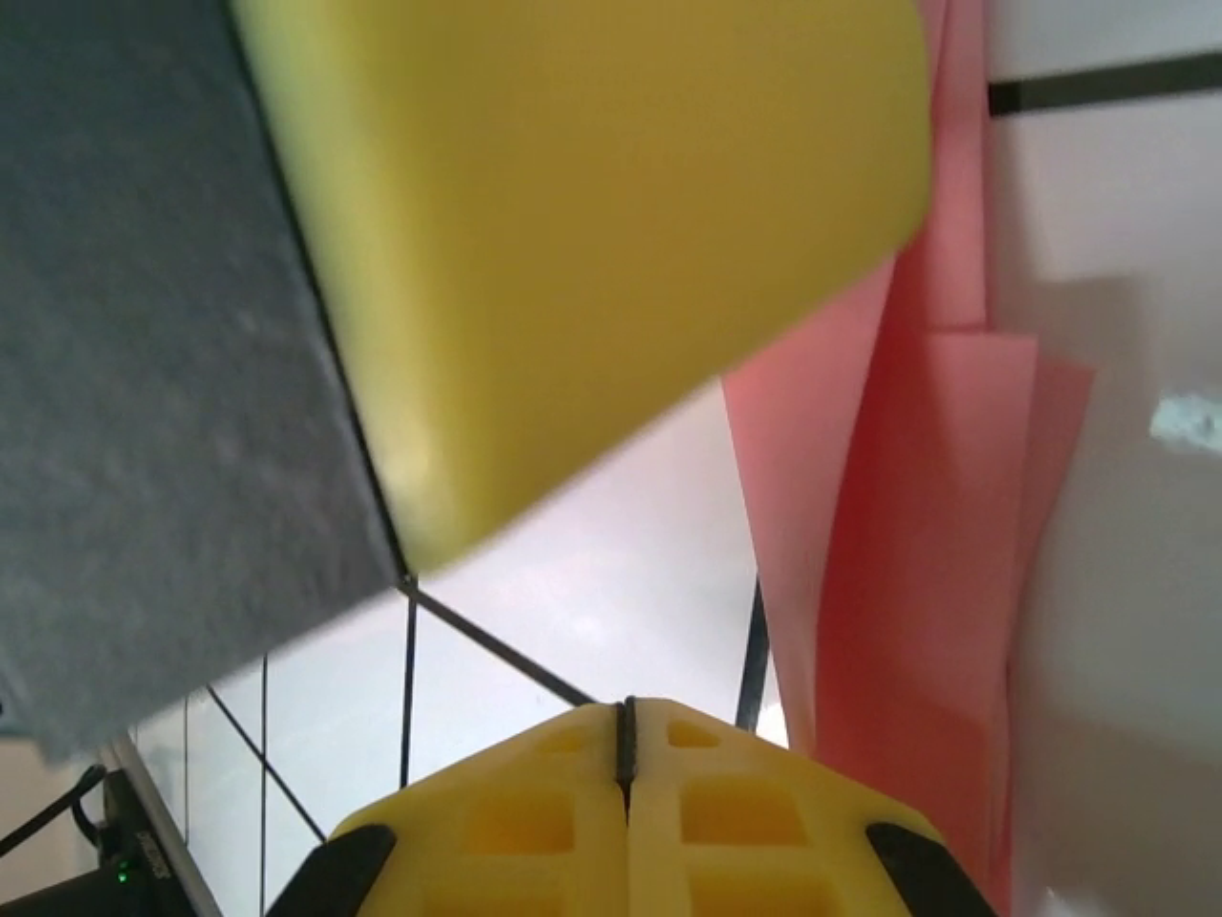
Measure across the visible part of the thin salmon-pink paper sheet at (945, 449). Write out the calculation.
Actual size: about 4.4 cm
Opposite edges: (730, 415), (1066, 468)
Size in the image = sqrt((1066 - 730)^2 + (468 - 415)^2) = 340 px
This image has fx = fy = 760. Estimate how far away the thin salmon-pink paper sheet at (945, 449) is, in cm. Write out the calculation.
Depth = focal length * actual size / size in the image = 760 * 4.4 / 340 = 9.8 cm
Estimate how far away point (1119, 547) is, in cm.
7.9
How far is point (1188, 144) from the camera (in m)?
0.073
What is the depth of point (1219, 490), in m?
0.072
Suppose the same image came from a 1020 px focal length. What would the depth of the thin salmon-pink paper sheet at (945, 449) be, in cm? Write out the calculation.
Depth = focal length * actual size / size in the image = 1020 * 4.4 / 340 = 13.2 cm
